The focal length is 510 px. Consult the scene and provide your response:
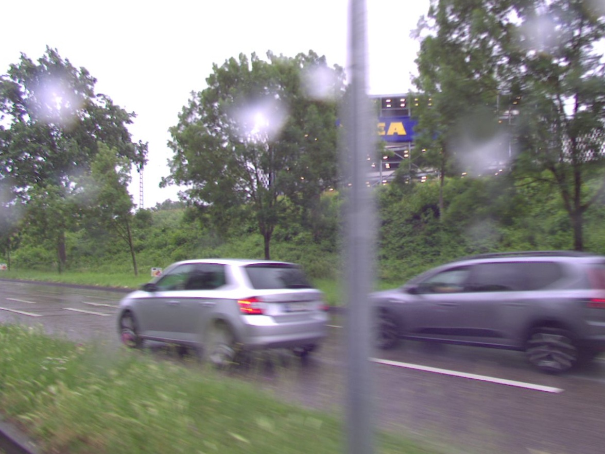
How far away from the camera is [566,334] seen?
6442 mm

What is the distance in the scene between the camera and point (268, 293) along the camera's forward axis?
248 inches

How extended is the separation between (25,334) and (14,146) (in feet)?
156

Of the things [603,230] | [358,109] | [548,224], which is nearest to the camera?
[358,109]

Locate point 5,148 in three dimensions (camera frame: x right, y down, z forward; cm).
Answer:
(-2789, -715, 5155)

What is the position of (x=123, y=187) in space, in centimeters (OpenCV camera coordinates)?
(-1188, -256, 3579)

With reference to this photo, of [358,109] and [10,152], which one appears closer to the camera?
[358,109]

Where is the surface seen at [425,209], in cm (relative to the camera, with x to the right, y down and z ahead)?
(712, -96, 2909)

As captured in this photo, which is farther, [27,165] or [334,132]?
[27,165]

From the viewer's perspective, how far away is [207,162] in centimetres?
2520

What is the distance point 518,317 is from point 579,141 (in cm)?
881

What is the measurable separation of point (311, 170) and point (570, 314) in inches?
622

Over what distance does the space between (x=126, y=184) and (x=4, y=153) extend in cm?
2383

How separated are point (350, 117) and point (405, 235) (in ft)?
86.1

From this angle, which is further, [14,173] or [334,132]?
[14,173]

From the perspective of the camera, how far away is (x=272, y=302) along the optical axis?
623 centimetres

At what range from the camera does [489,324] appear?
724 cm

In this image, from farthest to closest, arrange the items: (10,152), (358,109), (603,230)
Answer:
(10,152) > (603,230) > (358,109)

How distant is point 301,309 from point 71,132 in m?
51.9

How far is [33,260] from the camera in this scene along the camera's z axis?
202 ft

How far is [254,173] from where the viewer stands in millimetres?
25173

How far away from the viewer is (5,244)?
2053 inches

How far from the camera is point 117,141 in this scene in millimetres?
54171
